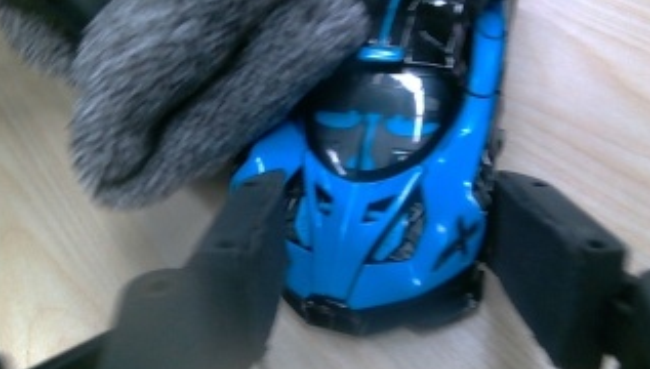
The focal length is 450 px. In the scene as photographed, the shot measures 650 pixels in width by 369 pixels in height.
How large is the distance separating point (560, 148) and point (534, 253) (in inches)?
2.65

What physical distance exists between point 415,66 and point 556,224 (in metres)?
0.061

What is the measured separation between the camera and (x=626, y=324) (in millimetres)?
62

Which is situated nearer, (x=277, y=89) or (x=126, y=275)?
(x=277, y=89)

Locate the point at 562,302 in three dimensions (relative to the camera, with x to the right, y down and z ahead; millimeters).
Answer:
(37, 18, 68)

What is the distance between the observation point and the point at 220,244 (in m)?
0.071

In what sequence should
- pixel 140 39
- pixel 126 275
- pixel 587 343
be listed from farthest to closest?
pixel 126 275 → pixel 140 39 → pixel 587 343

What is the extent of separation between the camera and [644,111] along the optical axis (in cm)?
12.9

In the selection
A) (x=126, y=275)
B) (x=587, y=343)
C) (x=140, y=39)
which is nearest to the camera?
(x=587, y=343)

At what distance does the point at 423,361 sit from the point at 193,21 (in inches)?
3.83

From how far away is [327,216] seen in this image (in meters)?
0.106

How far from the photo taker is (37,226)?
0.509 ft

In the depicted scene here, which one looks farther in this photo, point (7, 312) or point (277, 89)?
point (7, 312)

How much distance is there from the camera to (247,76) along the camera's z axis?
0.369 ft

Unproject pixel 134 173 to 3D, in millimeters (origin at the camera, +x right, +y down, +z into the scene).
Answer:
(-46, -3, 111)

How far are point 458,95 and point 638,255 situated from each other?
0.061 m

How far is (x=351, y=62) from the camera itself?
0.120 meters

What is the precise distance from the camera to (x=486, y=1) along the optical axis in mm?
129

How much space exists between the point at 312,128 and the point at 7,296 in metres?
0.109

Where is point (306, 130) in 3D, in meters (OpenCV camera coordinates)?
(-0.005, -0.015, 0.120)

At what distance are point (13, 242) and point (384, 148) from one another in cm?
12.9

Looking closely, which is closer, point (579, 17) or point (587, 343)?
point (587, 343)

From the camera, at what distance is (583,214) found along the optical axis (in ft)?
0.238
